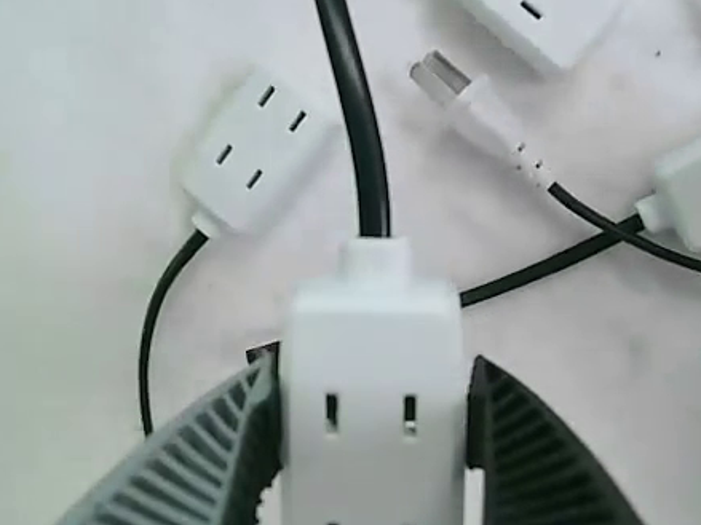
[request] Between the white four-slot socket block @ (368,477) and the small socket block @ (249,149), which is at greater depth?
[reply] the small socket block
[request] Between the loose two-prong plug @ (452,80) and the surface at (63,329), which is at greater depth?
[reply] the surface at (63,329)
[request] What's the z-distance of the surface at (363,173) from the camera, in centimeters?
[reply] 12.8cm
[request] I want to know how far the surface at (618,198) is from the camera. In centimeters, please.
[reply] 22.2cm
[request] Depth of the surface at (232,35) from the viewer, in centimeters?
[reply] 23.6cm
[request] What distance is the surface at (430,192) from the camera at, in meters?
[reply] 0.230m
